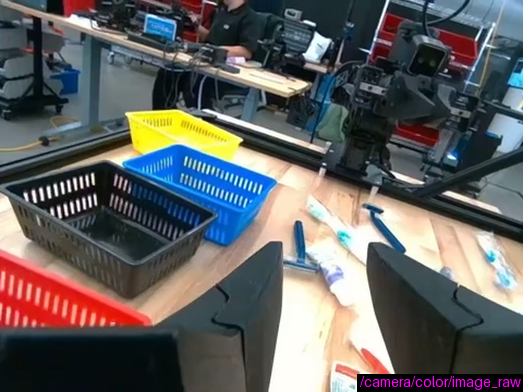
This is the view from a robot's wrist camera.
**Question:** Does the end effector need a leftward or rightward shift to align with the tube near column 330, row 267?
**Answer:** right

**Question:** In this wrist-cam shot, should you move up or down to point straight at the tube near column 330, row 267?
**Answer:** down

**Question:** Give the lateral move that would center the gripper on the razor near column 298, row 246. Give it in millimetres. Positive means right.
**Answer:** -8

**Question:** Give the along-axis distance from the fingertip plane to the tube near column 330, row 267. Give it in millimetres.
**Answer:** 246

